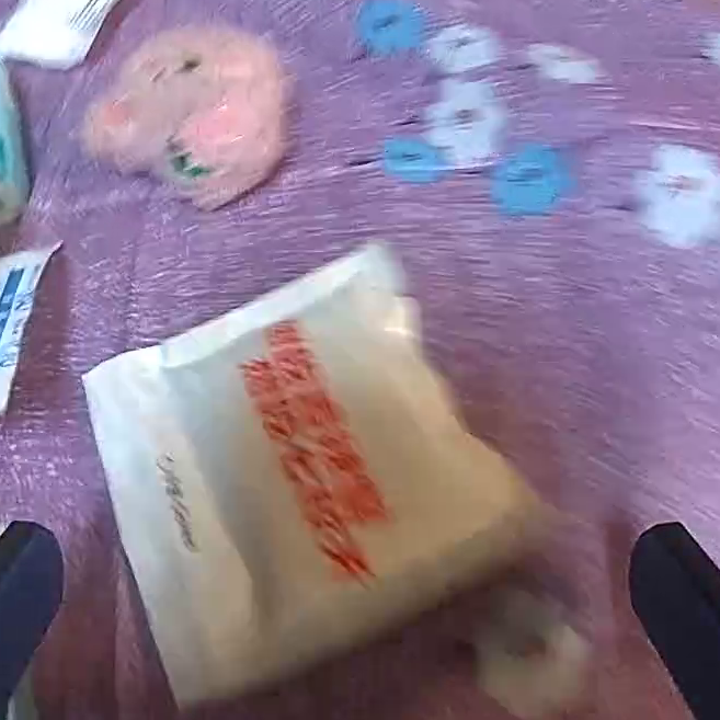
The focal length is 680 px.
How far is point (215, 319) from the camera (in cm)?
15.2
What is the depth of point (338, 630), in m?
0.115
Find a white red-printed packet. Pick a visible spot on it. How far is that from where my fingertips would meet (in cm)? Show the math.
Where the fingertips would meet: pixel (353, 515), depth ~ 12.9 cm
White red-printed packet: pixel (297, 479), depth ~ 13.0 cm
Forward = object depth - fingertip depth = 13.0 - 12.9 = 0.1 cm
Right of the fingertips ~ -1.1 cm
Down from the fingertips ~ -0.7 cm
Distance = sqrt(forward**2 + right**2 + down**2) = sqrt(0.1**2 + (-1.1)**2 + (-0.7)**2) = 1.3 cm
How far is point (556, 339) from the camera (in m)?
0.143
